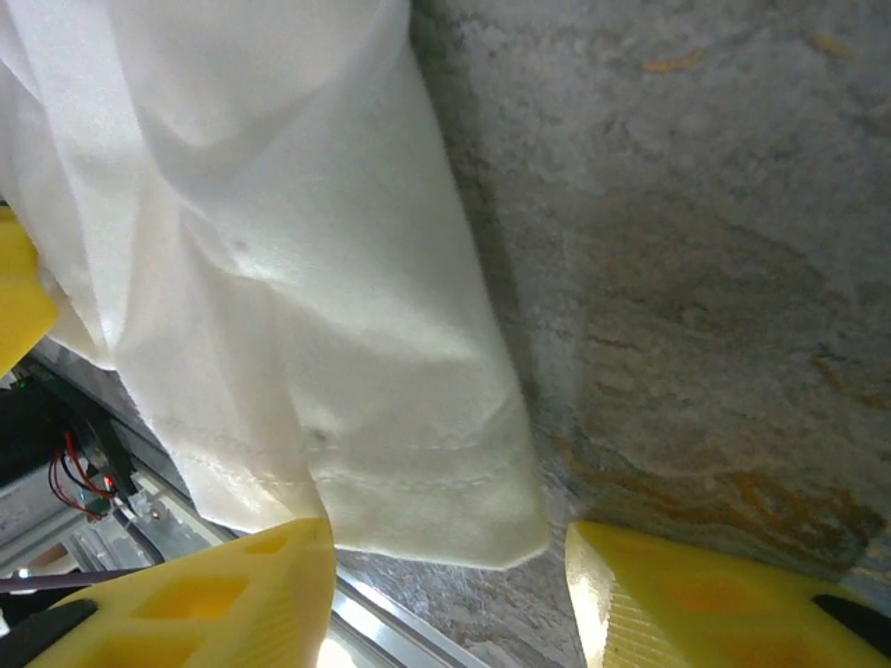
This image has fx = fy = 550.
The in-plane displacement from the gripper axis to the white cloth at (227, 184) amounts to 34 mm left and 58 mm up.
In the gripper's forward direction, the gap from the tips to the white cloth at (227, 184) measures 14 mm.
